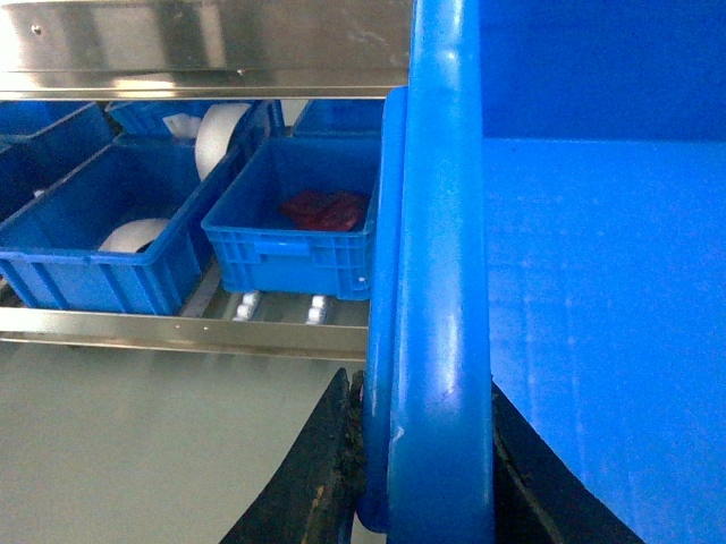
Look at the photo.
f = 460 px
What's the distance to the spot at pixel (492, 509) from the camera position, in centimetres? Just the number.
7
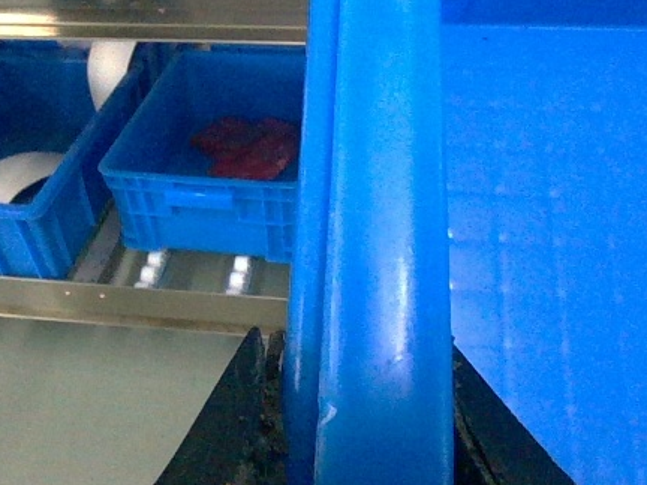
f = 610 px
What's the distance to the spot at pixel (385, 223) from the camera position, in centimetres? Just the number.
8
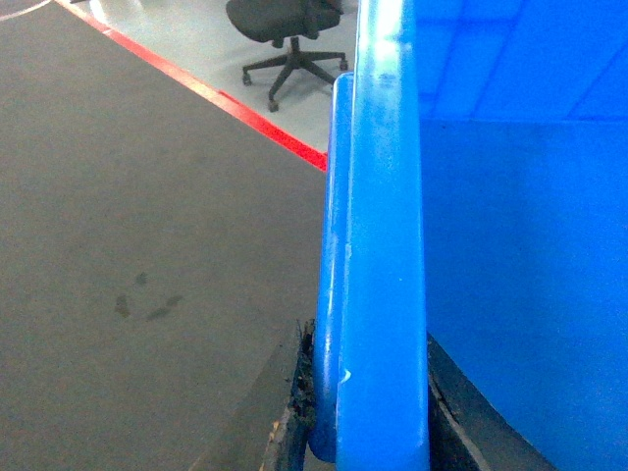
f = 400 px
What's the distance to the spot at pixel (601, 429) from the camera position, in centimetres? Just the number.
21
